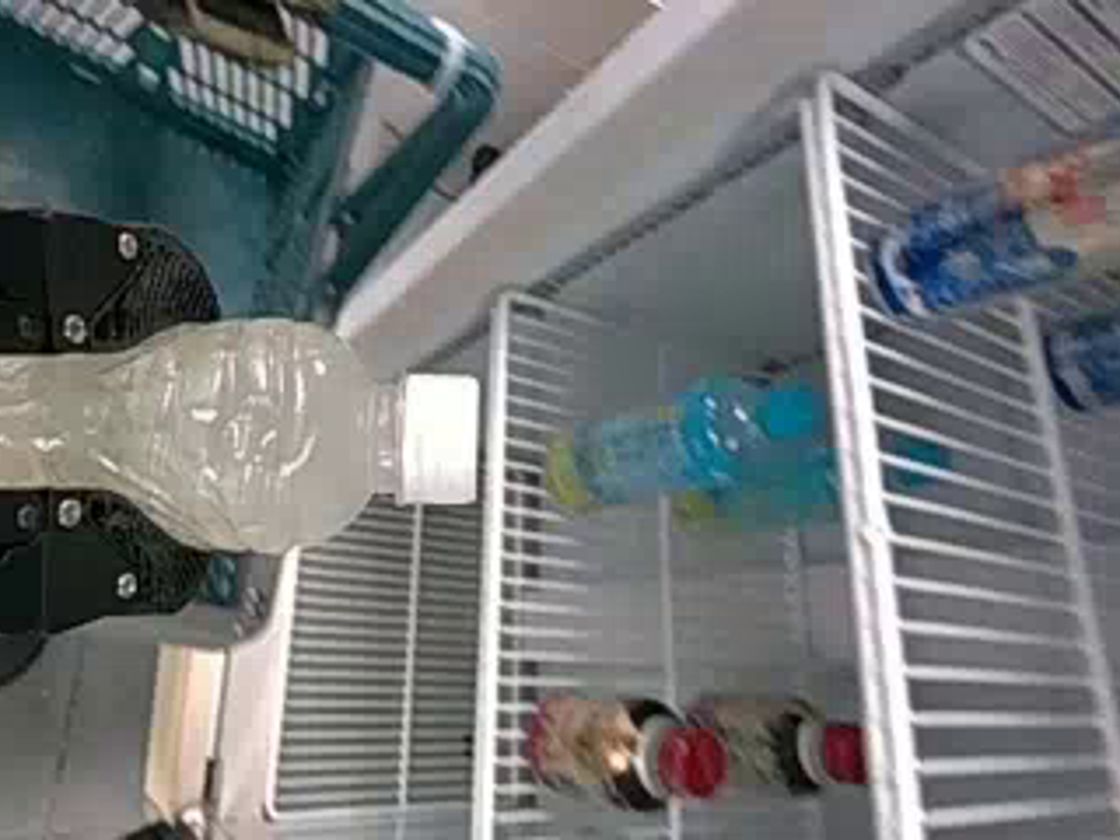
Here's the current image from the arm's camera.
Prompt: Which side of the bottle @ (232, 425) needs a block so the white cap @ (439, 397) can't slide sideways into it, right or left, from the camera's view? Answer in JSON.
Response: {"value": "right"}

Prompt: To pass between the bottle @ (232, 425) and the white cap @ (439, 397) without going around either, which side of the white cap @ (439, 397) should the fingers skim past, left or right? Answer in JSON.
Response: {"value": "left"}

